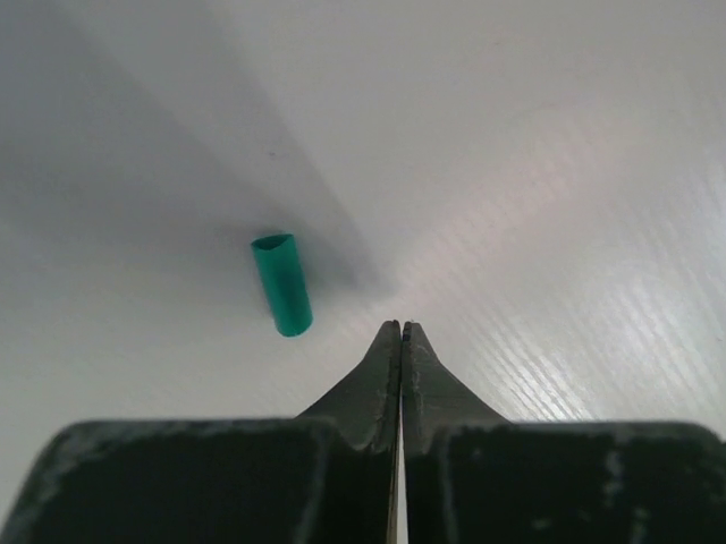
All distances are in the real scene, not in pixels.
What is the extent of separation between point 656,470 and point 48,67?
15.2 centimetres

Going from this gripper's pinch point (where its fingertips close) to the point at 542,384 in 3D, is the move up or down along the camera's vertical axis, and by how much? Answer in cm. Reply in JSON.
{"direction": "down", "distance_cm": 2.7}

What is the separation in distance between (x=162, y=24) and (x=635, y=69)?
0.135 metres

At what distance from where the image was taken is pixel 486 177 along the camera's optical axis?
0.152 m

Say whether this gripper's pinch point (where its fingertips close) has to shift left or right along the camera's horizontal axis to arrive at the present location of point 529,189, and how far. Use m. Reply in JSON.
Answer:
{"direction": "right", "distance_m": 0.042}

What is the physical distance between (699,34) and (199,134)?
0.153 m

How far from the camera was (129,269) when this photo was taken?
151 millimetres

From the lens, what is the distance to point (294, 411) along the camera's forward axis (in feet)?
0.591

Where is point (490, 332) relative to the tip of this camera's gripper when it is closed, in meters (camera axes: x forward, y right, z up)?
(0.027, 0.035, -0.004)

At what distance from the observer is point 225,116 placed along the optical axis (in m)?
0.137

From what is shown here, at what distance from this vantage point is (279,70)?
0.438ft

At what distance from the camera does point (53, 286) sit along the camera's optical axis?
151 mm

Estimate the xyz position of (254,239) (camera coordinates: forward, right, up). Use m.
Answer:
(0.152, -0.032, 0.010)

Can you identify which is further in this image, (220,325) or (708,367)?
(708,367)

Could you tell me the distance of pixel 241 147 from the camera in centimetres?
14.1

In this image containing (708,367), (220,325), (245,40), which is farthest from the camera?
(708,367)

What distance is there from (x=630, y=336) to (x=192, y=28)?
183mm

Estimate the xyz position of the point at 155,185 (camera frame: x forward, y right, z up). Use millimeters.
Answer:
(142, -58, 24)

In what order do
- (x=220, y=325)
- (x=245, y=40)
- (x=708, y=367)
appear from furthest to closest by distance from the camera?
(x=708, y=367) > (x=220, y=325) > (x=245, y=40)

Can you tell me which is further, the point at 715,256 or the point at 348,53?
the point at 715,256

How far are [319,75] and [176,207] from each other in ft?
0.183

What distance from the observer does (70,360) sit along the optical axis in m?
0.161

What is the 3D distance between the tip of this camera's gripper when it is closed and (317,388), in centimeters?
4.6

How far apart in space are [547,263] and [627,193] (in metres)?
0.036

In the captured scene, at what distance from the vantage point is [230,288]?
0.158m

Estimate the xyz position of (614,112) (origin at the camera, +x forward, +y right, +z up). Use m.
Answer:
(0.148, 0.080, 0.051)
